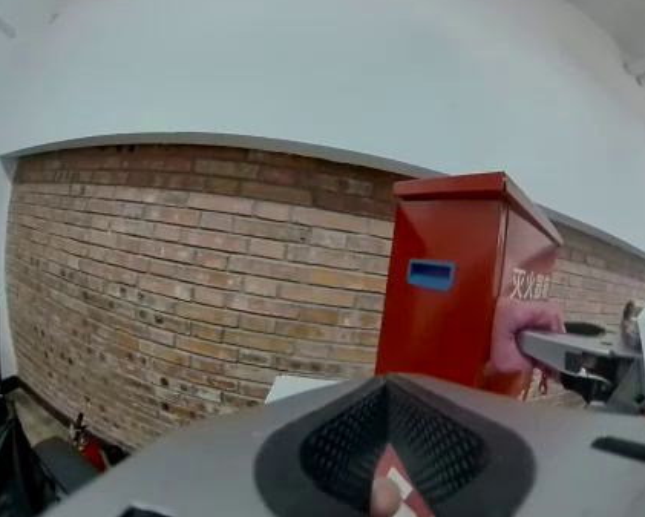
<question>From the camera's point of view, which is nearer: the surface at 409,151 or the surface at 415,457?
A) the surface at 415,457
B) the surface at 409,151</question>
<answer>A</answer>
<question>Please estimate how far the surface at 550,140 lies from the surface at 478,195.
A) 36.6cm
B) 160.2cm
C) 17.5cm
D) 76.6cm</question>
<answer>D</answer>
<question>In this image, which is closer: the surface at 550,140 or the surface at 478,195?
A) the surface at 478,195
B) the surface at 550,140</question>
<answer>A</answer>
<question>How far is the surface at 382,160 from me, looking through this camera?
A) 19.6cm
B) 33.9cm
C) 11.4cm
D) 58.5cm</question>
<answer>D</answer>
<question>how far apart the surface at 494,143 and the surface at 382,160
A) 19.4cm
B) 70.1cm
C) 36.9cm
D) 133.2cm</question>
<answer>C</answer>
<question>Less than 140cm between the lens and the surface at 284,201?
A) No
B) Yes</question>
<answer>B</answer>
<question>Distance from camera to the surface at 494,143: does it exceed 130cm?
A) Yes
B) No</question>
<answer>B</answer>
